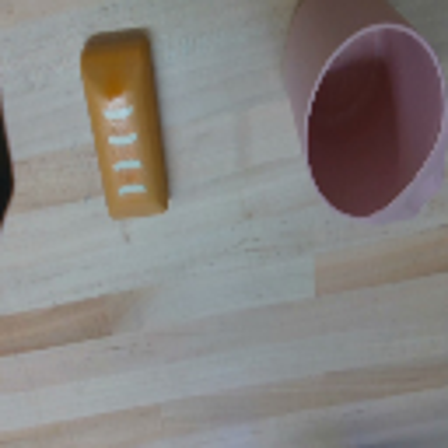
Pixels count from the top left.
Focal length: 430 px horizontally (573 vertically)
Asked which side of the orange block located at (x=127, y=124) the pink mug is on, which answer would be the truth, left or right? right
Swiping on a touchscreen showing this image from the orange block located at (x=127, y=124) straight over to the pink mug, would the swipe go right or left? right
